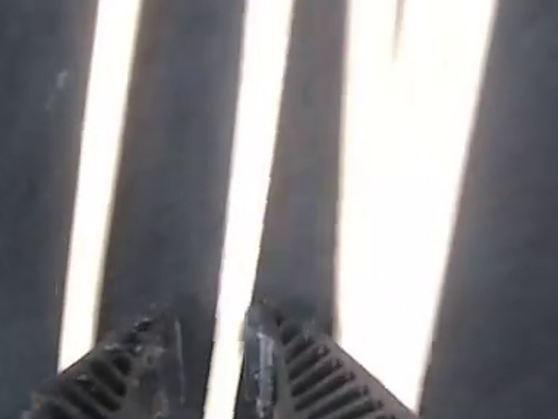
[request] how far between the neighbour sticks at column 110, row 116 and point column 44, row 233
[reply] 1.1 inches
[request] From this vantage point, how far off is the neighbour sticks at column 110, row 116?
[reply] 4.6 inches
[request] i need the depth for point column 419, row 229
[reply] 5.0 inches
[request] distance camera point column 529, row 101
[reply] 4.6 inches
